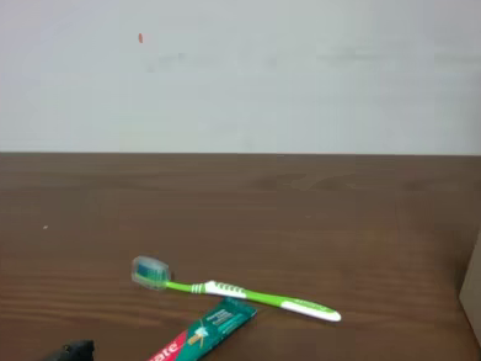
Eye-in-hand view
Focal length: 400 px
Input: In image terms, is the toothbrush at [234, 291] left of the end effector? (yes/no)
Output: Yes
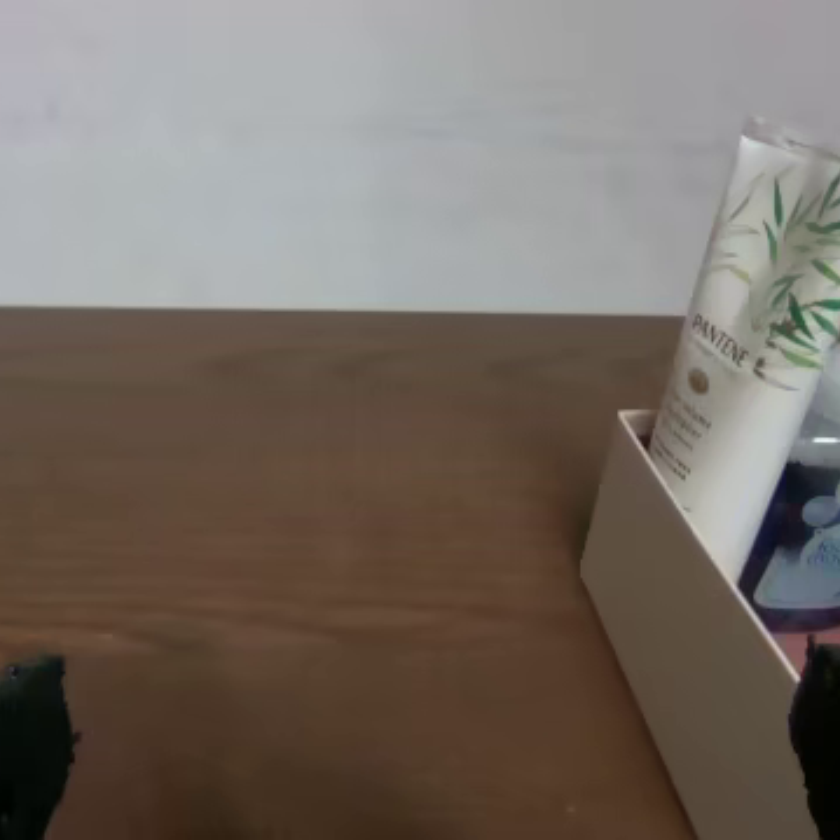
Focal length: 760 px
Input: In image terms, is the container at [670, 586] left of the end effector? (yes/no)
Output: No
